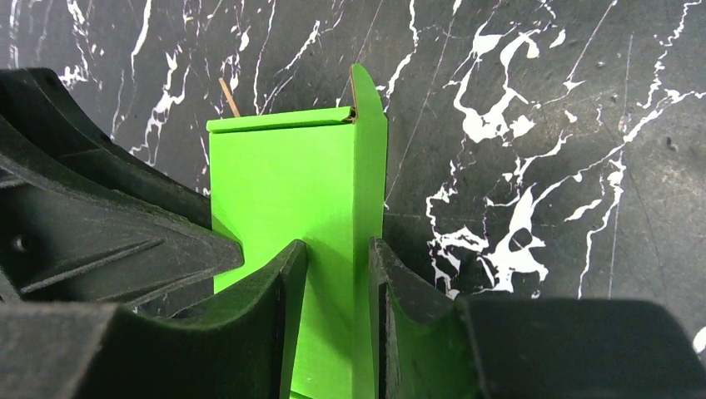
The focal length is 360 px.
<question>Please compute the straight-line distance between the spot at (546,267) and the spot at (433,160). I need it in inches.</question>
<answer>Roughly 2.3 inches in a straight line.</answer>
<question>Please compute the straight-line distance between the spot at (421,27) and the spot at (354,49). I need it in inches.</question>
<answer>Roughly 1.2 inches in a straight line.</answer>
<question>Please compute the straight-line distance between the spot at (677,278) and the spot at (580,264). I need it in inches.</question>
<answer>Roughly 1.0 inches in a straight line.</answer>
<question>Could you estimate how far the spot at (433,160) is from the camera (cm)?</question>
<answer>The depth is 14.7 centimetres.</answer>
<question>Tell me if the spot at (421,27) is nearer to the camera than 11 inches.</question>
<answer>yes</answer>
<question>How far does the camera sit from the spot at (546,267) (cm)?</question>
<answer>Looks like 12.9 centimetres.</answer>
